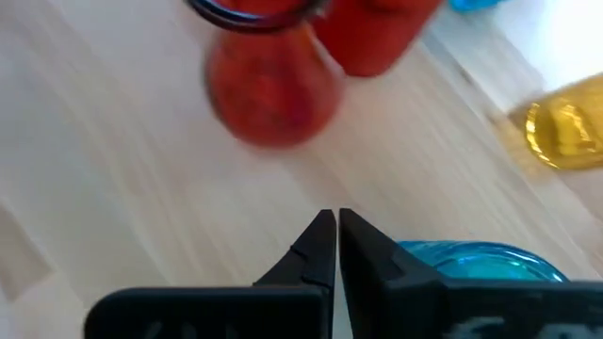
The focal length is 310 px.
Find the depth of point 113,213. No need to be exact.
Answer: Approximately 20 centimeters.
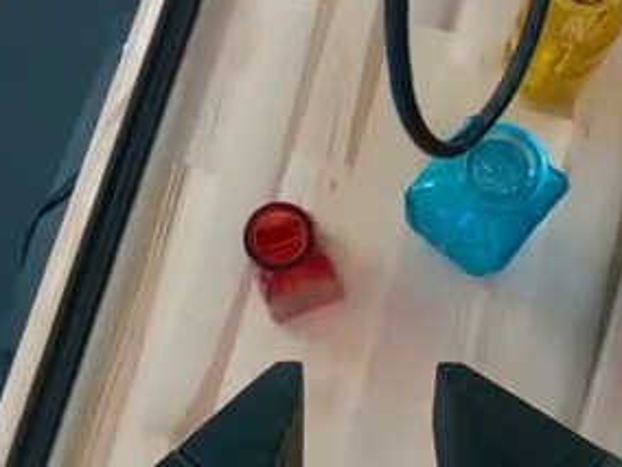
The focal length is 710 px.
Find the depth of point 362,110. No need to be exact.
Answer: Approximately 50 centimeters.
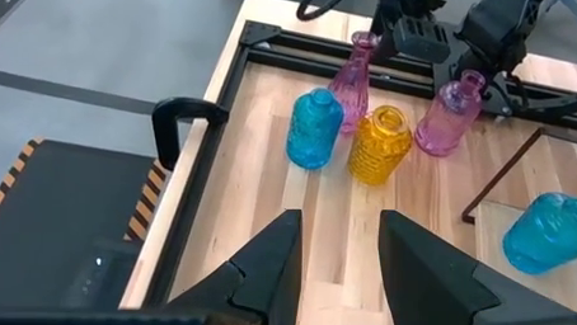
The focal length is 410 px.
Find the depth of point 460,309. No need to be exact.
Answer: Approximately 6 centimeters.
